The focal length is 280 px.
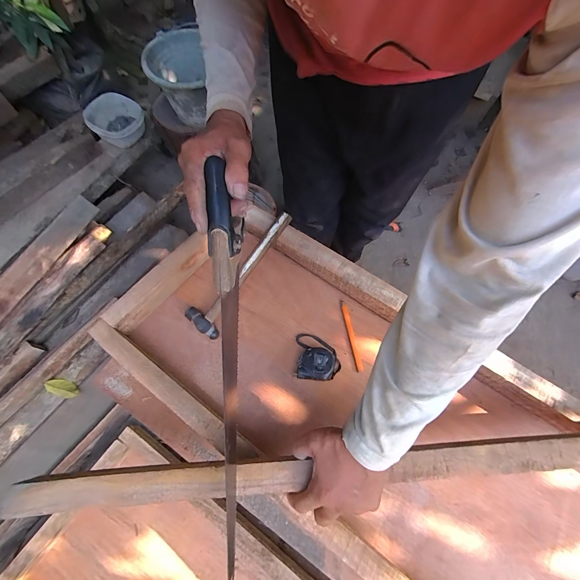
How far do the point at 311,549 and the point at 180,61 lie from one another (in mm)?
1230

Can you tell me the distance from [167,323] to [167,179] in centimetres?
95.9

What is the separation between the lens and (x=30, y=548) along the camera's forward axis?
2.070ft

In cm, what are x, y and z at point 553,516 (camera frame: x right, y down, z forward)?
(43.2, 37.0, 45.9)

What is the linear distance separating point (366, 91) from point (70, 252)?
2.846 feet

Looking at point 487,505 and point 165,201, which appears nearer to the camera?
point 487,505

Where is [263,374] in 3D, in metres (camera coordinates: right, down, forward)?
(-0.049, 0.160, 0.528)

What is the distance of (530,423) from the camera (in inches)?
20.18

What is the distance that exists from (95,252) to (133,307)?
1.540 ft

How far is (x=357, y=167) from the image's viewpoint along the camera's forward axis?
574mm

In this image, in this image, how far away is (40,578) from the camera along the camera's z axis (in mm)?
646

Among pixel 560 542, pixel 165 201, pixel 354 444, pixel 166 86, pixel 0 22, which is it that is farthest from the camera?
pixel 0 22

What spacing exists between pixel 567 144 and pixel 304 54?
0.382m

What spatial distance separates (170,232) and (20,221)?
417 millimetres

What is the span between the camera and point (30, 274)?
29.74 inches

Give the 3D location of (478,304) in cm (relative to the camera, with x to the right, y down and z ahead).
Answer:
(16.4, 1.3, 24.5)

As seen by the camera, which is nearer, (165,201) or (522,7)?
(522,7)

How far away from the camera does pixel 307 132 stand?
1.848 feet

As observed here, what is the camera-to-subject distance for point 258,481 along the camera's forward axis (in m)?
0.366

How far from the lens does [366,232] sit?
2.603 ft

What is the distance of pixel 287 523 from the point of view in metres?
0.455

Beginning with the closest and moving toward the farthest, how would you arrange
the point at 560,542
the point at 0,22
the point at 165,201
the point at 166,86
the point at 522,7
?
the point at 522,7
the point at 560,542
the point at 166,86
the point at 165,201
the point at 0,22

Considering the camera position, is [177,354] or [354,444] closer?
[354,444]
